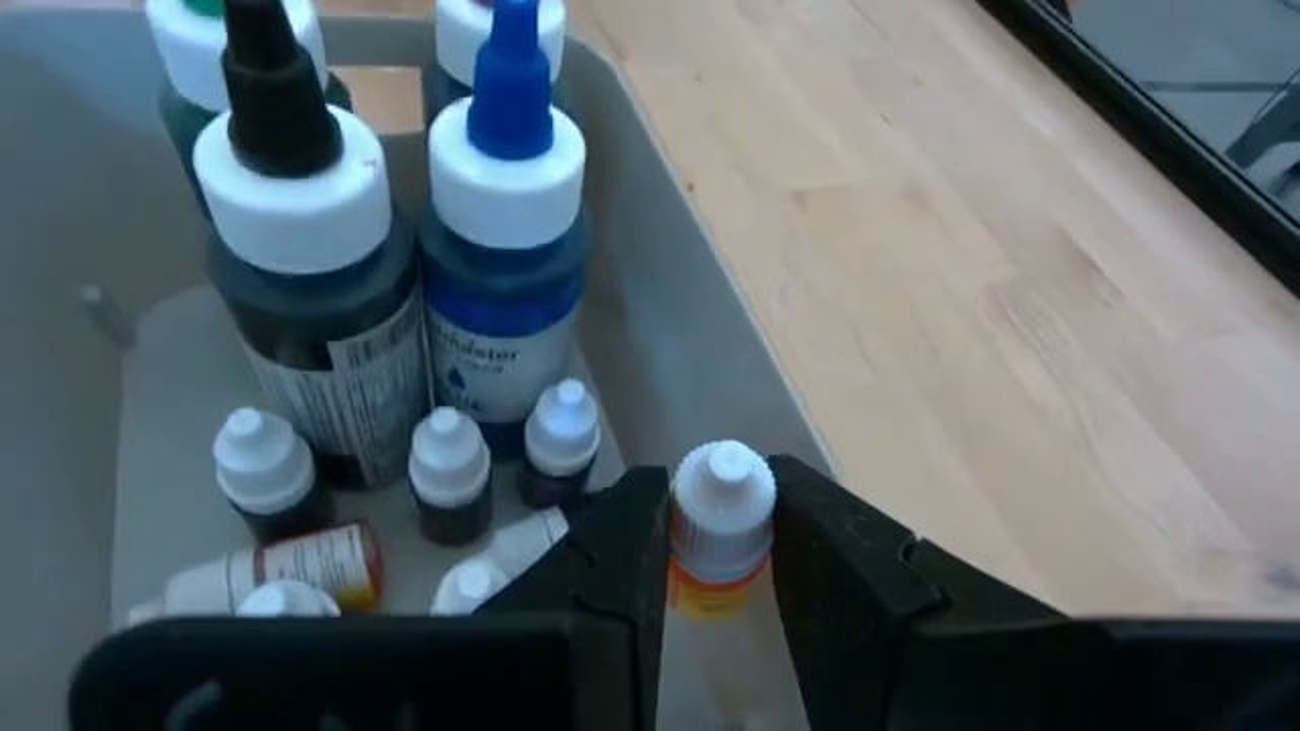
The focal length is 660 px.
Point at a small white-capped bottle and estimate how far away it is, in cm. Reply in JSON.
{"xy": [449, 447], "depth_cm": 13.6}
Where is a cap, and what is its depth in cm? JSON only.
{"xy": [724, 486], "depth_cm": 8.9}
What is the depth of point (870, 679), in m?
0.07
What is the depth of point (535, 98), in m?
0.11
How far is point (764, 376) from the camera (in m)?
0.13
